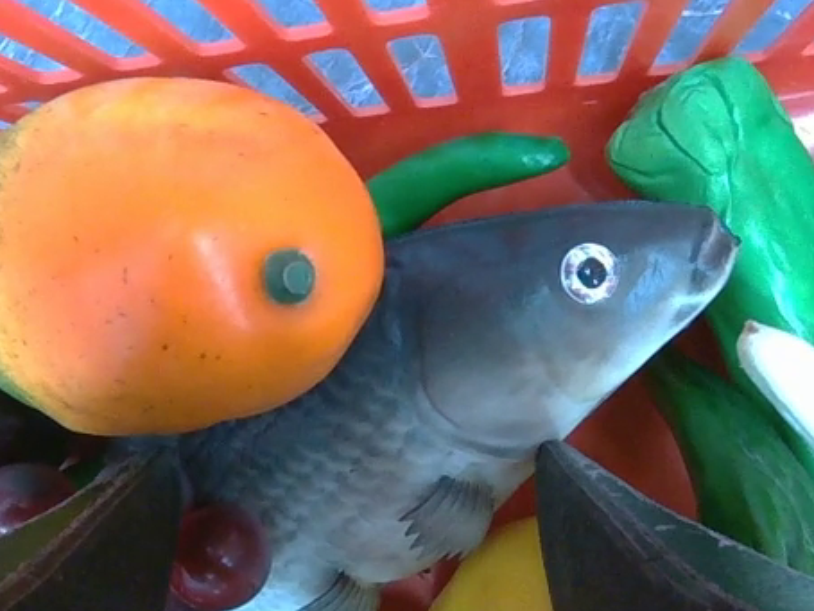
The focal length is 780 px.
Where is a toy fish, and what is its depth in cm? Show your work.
Location: (458, 382)
Edge pixels: (256, 532), (685, 205)
Size in pixels = sqrt((685 - 256)^2 + (532 - 205)^2) = 539 px
Real size: about 9.8 cm
Distance from the camera = focal length * real size / size in pixels = 780 * 9.8 / 539 = 14.2 cm
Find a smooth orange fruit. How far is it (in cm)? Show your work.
Location: (153, 255)
Edge pixels: (110, 82), (203, 426)
Size in pixels = sqrt((203 - 110)^2 + (426 - 82)^2) = 356 px
Real size: about 5.4 cm
Distance from the camera = focal length * real size / size in pixels = 780 * 5.4 / 356 = 11.8 cm
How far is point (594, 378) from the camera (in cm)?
13.3
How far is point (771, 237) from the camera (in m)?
0.139
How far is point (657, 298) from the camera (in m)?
0.127
